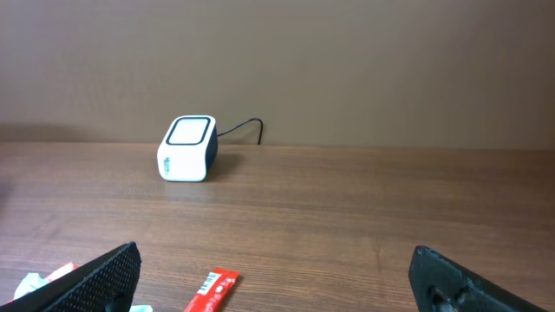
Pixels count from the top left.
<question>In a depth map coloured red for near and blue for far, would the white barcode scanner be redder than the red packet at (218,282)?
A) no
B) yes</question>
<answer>A</answer>
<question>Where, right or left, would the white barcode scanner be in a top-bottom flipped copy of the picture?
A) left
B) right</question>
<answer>A</answer>
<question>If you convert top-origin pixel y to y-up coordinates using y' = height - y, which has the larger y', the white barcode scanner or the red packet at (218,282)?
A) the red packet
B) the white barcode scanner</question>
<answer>B</answer>
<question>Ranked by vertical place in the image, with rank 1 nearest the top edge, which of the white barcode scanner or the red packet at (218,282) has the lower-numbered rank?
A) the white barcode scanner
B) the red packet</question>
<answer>A</answer>
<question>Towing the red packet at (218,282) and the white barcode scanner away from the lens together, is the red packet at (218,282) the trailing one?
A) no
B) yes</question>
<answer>B</answer>
